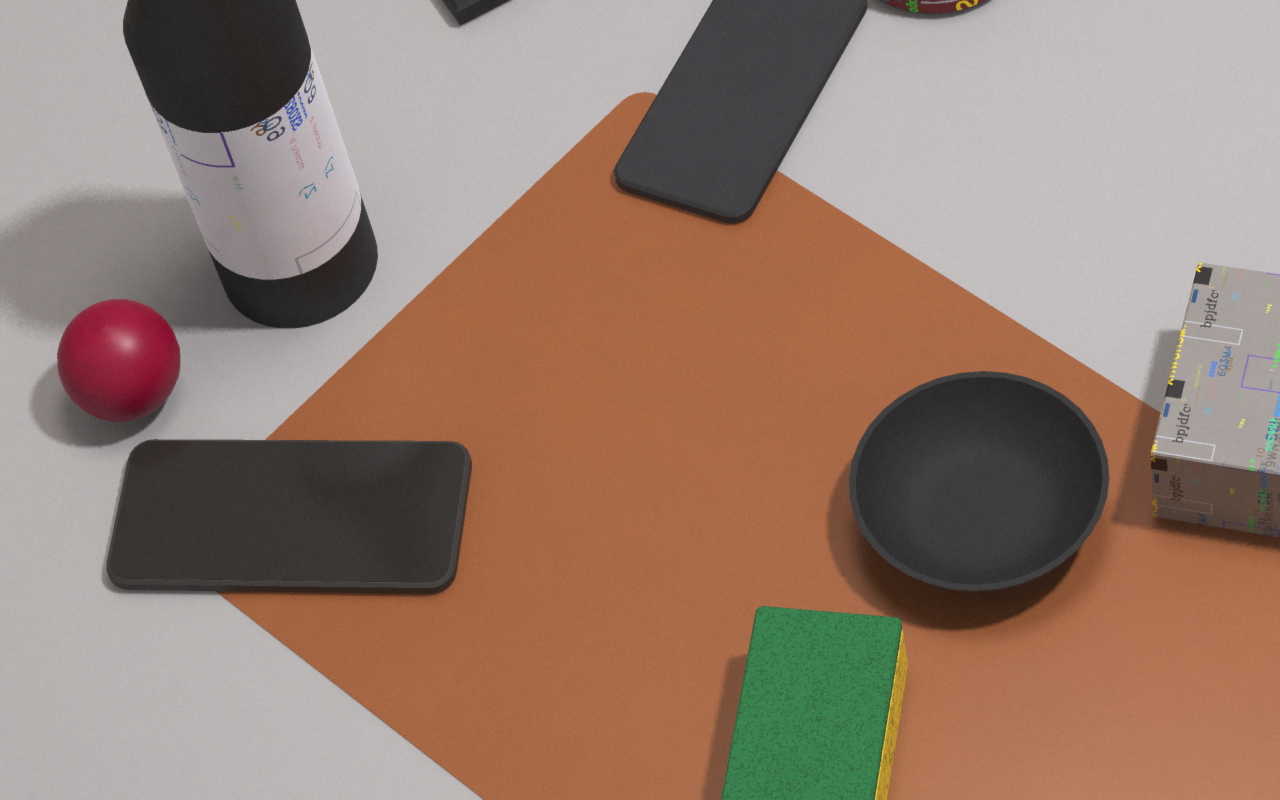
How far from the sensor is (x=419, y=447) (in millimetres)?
1660

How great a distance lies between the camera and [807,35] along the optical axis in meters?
1.763

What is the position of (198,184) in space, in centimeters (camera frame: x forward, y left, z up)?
(163.7, 19.8, 9.7)

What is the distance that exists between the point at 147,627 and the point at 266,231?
187 mm

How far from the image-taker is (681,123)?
5.722ft

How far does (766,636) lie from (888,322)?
19.6 centimetres

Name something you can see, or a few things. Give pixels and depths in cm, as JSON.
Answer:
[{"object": "ball", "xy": [118, 360], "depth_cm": 165.9}]

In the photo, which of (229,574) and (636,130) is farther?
(636,130)

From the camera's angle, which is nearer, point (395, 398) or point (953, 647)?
point (953, 647)

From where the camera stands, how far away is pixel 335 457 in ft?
5.458

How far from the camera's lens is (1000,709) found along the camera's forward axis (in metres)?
1.553

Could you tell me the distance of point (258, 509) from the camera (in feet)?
5.425

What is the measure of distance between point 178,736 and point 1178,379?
463mm

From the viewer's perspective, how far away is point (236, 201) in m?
1.638

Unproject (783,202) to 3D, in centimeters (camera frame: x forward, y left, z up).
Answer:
(172.0, -6.8, 9.3)

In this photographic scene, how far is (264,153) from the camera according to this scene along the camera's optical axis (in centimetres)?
161.3

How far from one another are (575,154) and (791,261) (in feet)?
0.415
